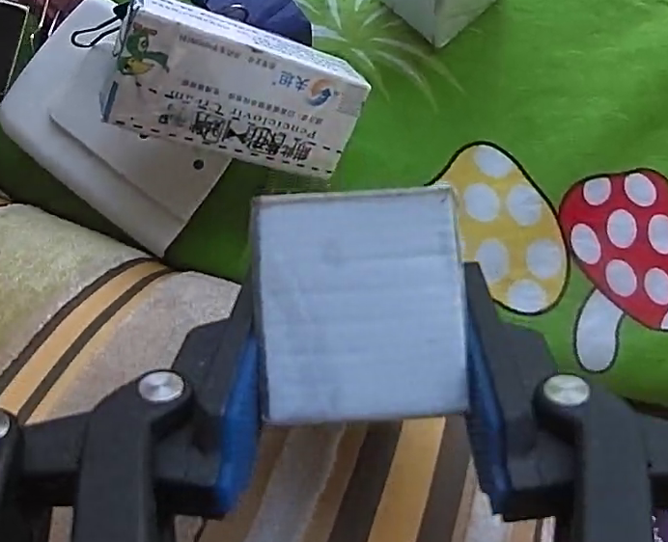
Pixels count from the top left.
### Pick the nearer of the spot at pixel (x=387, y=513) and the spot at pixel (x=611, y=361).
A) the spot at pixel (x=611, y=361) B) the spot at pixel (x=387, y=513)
B

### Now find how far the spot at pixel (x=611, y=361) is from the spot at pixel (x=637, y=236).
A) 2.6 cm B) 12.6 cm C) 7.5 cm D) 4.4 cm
D

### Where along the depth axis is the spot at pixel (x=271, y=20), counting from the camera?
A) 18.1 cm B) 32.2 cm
A

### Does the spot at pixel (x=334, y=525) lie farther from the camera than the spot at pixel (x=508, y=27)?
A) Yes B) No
B

